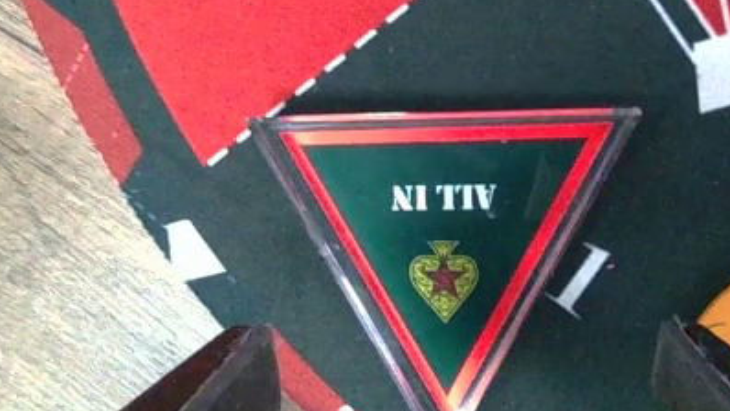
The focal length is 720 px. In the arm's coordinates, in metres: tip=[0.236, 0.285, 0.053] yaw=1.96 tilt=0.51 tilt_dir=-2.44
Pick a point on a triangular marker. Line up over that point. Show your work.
Triangular marker: pixel (442, 217)
Spot straight below the gripper: (496, 307)
Error right in the image: about -0.010 m
Error up in the image: about 0.016 m
Image right, in the arm's axes = (cos(yaw), sin(yaw)) = (cos(1.96), sin(1.96)) = (-0.379, 0.925)
Image up, in the arm's axes = (-sin(yaw), cos(yaw)) = (-0.925, -0.379)
Move = error right * image right + error up * image up = -0.010 * (-0.379, 0.925) + 0.016 * (-0.925, -0.379) = (-0.011, -0.015) m
Goal = tip + move = (0.236, 0.285) + (-0.011, -0.015) = (0.225, 0.270) m
Length of the move = sqrt((-0.011)^2 + (-0.015)^2) = 0.019 m
Lined up before moving (within 0.02 m)? 0.019 < 0.02, so yes
